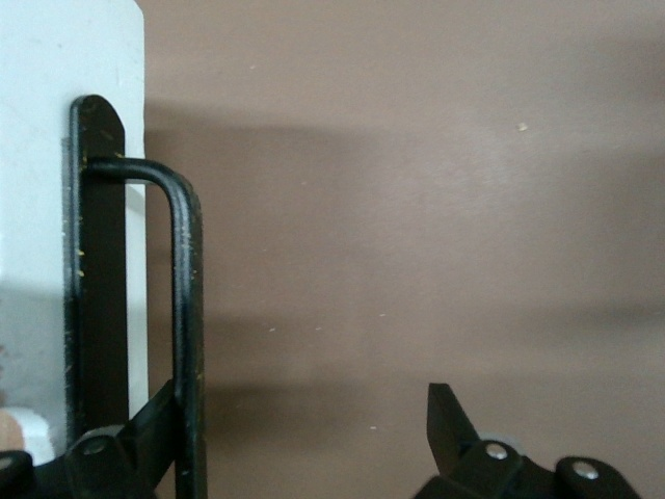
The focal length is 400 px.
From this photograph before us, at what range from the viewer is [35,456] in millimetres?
119

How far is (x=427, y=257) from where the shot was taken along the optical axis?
11.37 inches

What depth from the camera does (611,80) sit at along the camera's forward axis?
0.287 meters

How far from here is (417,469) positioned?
0.289 meters

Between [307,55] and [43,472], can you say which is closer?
[43,472]

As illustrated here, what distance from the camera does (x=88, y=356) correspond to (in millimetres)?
134

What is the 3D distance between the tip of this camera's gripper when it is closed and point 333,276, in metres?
0.134

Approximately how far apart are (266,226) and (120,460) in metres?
0.205

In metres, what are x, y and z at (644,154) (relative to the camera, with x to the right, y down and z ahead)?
(0.221, -0.071, 0.286)

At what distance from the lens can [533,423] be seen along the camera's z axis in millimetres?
288

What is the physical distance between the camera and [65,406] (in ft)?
0.425

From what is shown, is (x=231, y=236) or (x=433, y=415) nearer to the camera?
(x=433, y=415)

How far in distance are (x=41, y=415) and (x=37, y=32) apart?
0.394 ft

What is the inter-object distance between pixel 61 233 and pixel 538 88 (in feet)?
0.999

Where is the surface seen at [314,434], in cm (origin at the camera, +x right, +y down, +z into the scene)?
(-1.5, 13.0, 29.0)

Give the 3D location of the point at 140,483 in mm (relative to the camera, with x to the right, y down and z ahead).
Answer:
(-41, 48, 84)

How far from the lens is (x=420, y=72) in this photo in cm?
28.9

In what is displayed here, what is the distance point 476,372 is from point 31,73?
292mm

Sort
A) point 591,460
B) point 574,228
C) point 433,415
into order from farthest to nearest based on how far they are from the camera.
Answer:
point 574,228
point 433,415
point 591,460

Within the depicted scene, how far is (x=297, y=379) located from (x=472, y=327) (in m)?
0.131

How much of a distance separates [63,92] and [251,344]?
7.84 inches

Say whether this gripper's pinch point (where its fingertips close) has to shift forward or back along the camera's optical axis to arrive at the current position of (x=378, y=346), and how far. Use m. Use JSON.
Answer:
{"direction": "forward", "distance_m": 0.125}

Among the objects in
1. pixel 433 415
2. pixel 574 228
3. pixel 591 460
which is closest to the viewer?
pixel 591 460

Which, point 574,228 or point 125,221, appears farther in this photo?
point 574,228

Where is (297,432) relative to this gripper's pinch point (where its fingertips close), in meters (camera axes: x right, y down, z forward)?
(-0.017, 0.067, 0.126)

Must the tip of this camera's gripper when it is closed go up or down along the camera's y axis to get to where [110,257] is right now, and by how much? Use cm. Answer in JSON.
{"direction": "up", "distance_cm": 6.1}

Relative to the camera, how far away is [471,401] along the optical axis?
28.8 cm
